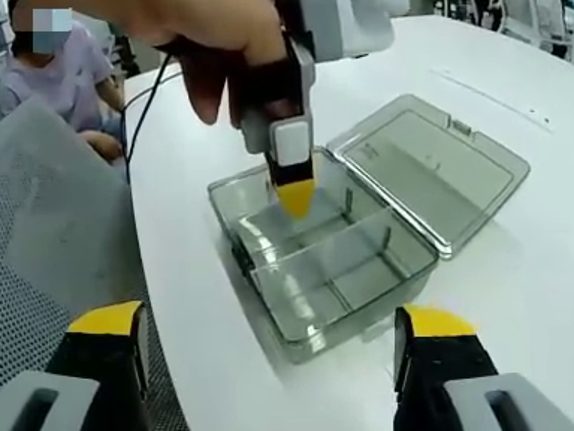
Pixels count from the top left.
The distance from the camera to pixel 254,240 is 28 cm.
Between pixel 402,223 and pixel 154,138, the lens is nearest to pixel 402,223.
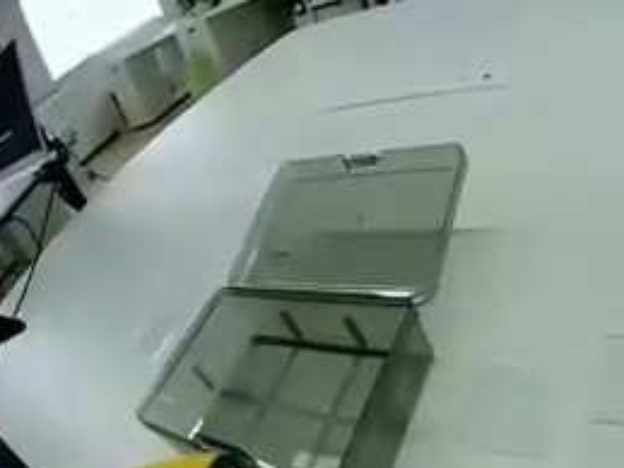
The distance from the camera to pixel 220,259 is 51 cm.
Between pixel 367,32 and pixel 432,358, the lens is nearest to pixel 432,358.
